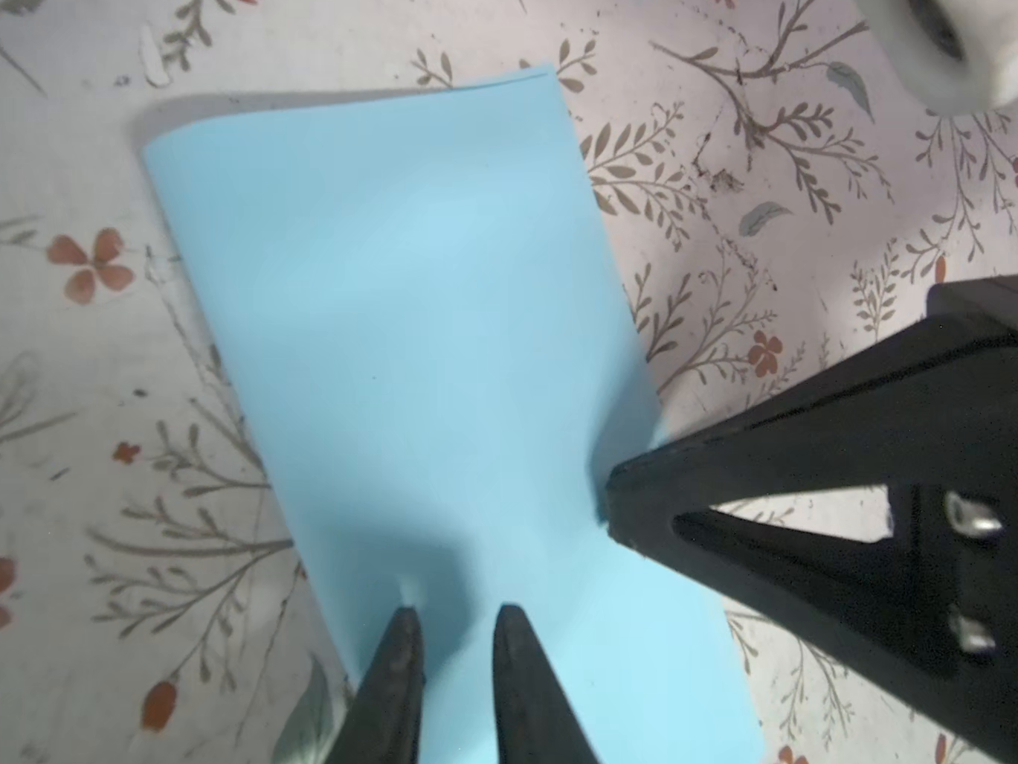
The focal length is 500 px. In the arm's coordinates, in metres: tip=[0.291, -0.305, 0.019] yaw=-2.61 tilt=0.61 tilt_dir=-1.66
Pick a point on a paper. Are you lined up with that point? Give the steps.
Paper: at (393, 243)
Going straight down, the gripper lands at: (429, 604)
Error right in the image: about -0.009 m
Error up in the image: about 0.072 m
Image right, in the arm's axes = (cos(yaw), sin(yaw)) = (cos(-2.61), sin(-2.61)) = (-0.862, -0.507)
Image up, in the arm's axes = (-sin(yaw), cos(yaw)) = (0.507, -0.862)
Move = error right * image right + error up * image up = -0.009 * (-0.862, -0.507) + 0.072 * (0.507, -0.862) = (0.044, -0.058) m
Target = tip + move = (0.291, -0.305) + (0.044, -0.058) = (0.335, -0.363) m
Length of the move = sqrt(0.044^2 + (-0.058)^2) = 0.073 m
Lined up (within 0.02 m)? 0.073 >= 0.02, so no
